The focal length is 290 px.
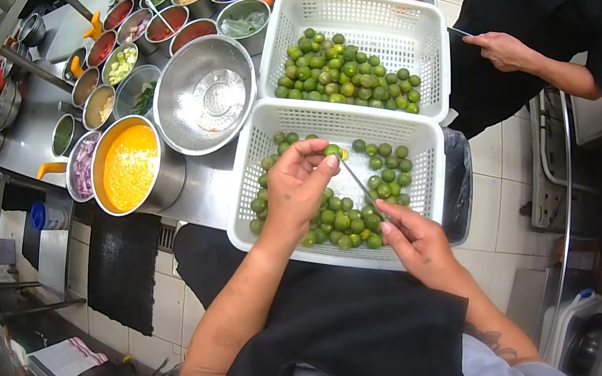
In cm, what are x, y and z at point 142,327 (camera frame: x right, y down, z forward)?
(-95.9, 81.7, 139.2)

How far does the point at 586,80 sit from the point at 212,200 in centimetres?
87.3

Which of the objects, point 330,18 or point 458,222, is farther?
point 458,222

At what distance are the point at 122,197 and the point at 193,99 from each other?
0.854 feet

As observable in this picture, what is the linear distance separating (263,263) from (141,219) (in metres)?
1.37

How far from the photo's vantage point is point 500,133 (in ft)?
4.42

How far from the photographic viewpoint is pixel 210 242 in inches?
21.42

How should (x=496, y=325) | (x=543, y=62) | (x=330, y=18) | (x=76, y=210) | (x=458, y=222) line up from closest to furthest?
(x=496, y=325), (x=543, y=62), (x=330, y=18), (x=458, y=222), (x=76, y=210)

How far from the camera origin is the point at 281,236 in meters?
0.35

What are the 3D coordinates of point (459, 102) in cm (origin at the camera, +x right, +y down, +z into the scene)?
(62.6, -34.6, 99.9)

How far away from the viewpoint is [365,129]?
533mm

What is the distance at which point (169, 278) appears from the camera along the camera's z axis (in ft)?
4.68

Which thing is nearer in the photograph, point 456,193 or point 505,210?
point 456,193

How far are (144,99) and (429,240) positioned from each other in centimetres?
67.9

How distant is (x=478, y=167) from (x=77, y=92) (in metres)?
1.80

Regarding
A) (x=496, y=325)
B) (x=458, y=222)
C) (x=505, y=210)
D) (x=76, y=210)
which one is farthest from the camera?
(x=76, y=210)

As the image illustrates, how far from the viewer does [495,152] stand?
1340 millimetres

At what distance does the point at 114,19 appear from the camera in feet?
2.13

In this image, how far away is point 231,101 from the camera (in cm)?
57.1

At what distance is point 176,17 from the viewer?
0.60 m

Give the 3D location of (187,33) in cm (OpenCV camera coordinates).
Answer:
(-27.0, -35.5, 56.5)

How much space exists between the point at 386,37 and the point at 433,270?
0.51 metres

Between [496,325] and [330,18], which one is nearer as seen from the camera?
[496,325]
